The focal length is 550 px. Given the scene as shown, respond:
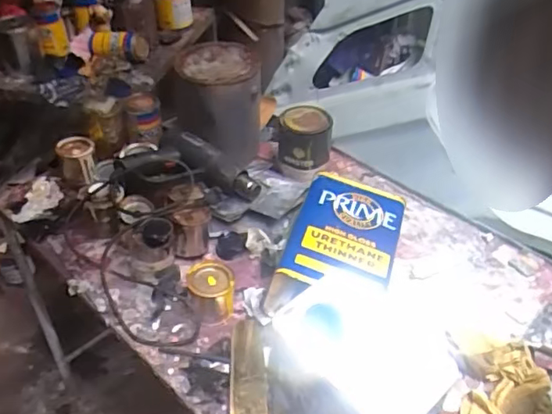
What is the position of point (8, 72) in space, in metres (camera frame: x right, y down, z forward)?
(-0.724, -0.366, 1.487)

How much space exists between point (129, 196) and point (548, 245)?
1.110 m

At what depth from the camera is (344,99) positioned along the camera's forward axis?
1.691 meters

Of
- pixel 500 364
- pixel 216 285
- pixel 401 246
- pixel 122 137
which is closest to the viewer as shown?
pixel 500 364

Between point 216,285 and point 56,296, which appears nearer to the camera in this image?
point 216,285

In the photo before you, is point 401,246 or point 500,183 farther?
point 500,183

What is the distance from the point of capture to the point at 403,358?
830mm

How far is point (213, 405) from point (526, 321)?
19.77 inches

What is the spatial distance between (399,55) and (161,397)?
49.77 inches

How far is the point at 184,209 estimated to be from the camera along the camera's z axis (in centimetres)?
95.7

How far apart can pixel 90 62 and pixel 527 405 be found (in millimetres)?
1318

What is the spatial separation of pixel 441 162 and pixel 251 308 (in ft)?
2.919

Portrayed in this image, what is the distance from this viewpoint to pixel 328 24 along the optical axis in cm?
176.9

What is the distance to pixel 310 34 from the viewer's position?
5.901 feet

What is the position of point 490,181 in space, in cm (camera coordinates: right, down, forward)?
(78.8, -9.3, 201.3)

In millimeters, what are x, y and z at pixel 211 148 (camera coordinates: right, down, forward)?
(-124, -112, 1053)

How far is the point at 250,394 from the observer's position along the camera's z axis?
757 millimetres

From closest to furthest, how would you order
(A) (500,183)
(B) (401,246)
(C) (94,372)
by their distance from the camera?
(B) (401,246)
(C) (94,372)
(A) (500,183)

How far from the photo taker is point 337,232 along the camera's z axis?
2.742 ft

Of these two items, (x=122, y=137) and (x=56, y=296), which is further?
(x=56, y=296)

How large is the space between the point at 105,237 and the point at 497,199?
1.528 m

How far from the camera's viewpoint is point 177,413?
1.429m

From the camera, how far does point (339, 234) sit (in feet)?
2.734
